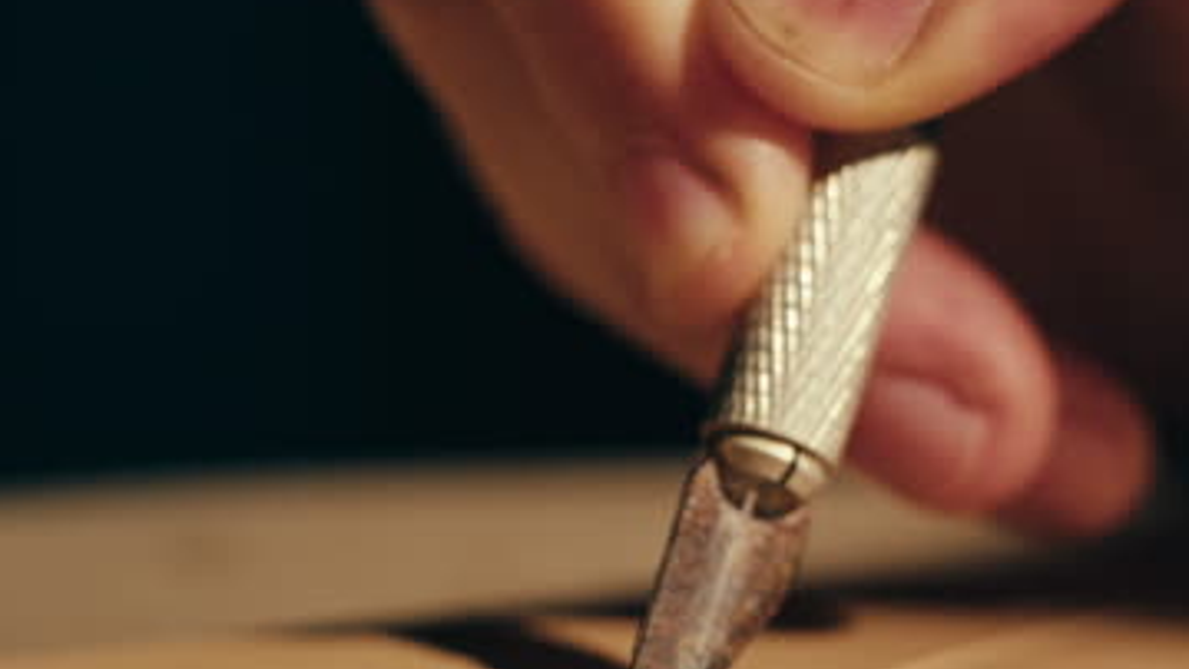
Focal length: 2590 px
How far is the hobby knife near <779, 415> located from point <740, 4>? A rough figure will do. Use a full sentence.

The vector from the hobby knife near <779, 415> to point <740, 4> has a length of 3 centimeters.

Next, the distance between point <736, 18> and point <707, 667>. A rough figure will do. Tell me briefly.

Straight-line distance, point <736, 18> to point <707, 667>: 4 centimeters.

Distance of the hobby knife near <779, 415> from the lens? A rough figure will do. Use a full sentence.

From the lens, the hobby knife near <779, 415> is about 18 centimeters away.

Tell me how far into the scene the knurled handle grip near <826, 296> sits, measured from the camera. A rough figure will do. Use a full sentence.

In this image, the depth of the knurled handle grip near <826, 296> is roughly 19 centimeters.

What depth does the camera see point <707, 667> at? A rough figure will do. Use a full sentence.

The camera is separated from point <707, 667> by 18 centimeters.

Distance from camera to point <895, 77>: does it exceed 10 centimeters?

yes

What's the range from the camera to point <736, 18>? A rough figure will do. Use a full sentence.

Relative to the camera, point <736, 18> sits at a depth of 18 centimeters.

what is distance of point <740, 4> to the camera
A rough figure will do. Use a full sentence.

The scene depth at point <740, 4> is 18 centimeters.

